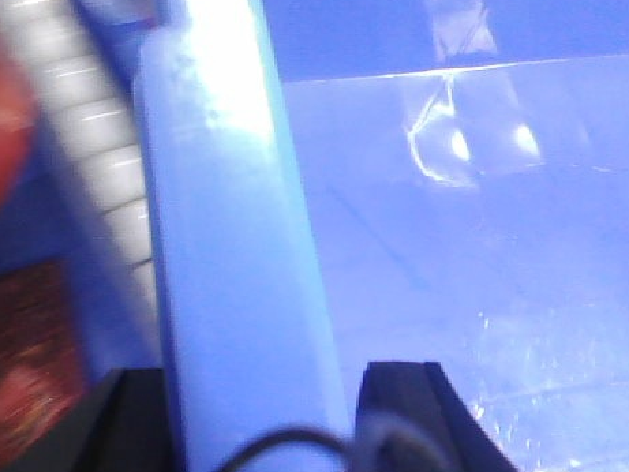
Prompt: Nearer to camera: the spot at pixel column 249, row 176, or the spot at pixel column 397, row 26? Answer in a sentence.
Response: The spot at pixel column 249, row 176 is nearer.

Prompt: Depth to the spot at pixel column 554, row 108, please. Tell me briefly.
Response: Around 0.335 metres.

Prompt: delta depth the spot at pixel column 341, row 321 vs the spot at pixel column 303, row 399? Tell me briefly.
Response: 0.180 metres.

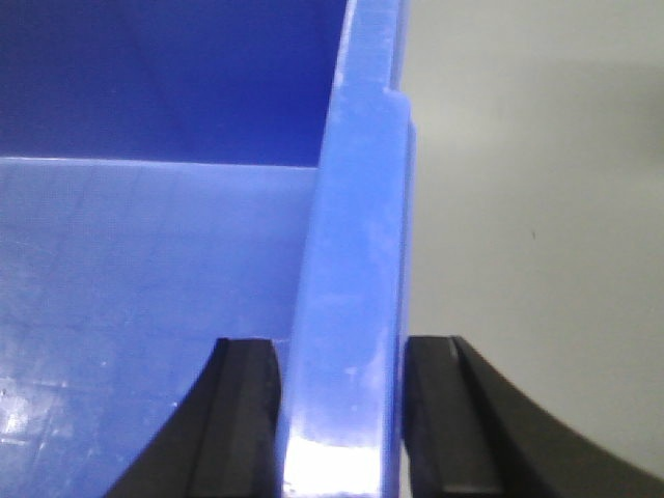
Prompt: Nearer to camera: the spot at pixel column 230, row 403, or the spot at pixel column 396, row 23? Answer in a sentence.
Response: The spot at pixel column 230, row 403 is nearer.

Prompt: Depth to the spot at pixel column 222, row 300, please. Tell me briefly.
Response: Around 0.289 metres.

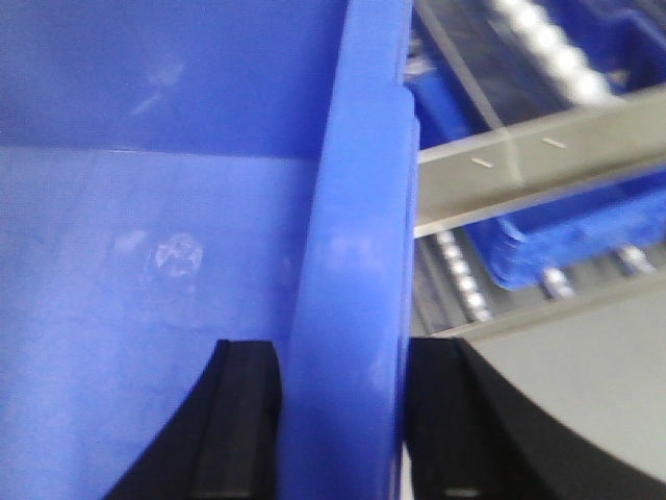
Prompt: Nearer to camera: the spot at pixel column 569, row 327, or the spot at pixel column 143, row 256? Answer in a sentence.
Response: The spot at pixel column 143, row 256 is nearer.

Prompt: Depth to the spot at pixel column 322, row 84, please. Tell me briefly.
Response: Around 0.259 metres.

